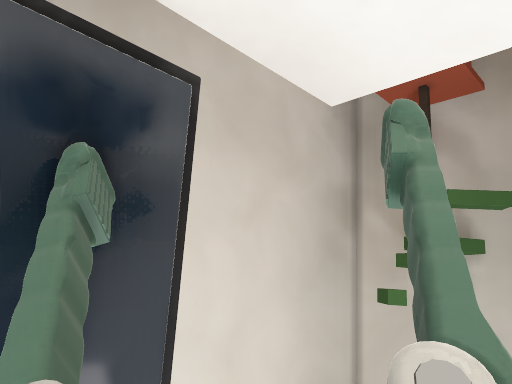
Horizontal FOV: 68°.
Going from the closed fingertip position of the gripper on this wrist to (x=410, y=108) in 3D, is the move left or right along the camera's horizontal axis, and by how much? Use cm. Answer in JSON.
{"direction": "right", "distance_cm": 6.8}

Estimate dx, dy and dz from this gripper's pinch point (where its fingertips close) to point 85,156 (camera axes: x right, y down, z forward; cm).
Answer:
(-6.5, 0.3, -1.6)

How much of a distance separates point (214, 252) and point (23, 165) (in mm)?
1062

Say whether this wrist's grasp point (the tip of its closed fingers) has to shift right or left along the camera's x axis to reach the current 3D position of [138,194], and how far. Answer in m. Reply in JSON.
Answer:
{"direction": "left", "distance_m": 0.056}

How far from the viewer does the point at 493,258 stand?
1.387 m

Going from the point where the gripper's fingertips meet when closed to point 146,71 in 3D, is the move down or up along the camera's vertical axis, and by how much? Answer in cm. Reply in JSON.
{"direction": "up", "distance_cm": 5.0}

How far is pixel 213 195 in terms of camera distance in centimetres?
123.3

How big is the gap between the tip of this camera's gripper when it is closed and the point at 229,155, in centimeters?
113.6

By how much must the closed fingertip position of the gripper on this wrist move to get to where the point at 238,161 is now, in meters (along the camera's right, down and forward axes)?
(-0.054, -0.088, 1.154)

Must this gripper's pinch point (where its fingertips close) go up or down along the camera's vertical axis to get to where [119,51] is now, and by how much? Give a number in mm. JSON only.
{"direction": "up", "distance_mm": 57}

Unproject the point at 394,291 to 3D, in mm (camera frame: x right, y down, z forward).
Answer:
(446, 321, 1230)

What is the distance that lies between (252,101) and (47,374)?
138.5 cm

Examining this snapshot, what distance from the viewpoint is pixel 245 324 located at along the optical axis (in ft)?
4.144

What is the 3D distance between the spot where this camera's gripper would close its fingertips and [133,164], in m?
0.065

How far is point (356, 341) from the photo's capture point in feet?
5.577

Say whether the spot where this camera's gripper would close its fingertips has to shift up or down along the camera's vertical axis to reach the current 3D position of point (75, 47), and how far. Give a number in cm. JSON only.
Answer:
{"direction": "up", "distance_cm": 5.3}

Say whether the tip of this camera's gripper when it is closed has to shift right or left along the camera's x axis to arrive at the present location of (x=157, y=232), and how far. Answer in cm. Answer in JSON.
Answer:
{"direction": "left", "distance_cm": 4.7}

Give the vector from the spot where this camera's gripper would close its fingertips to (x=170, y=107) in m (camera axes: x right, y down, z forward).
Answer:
(-0.044, -0.031, 0.048)

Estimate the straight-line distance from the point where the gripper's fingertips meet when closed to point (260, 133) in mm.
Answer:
1267

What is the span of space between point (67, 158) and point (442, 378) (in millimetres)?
152
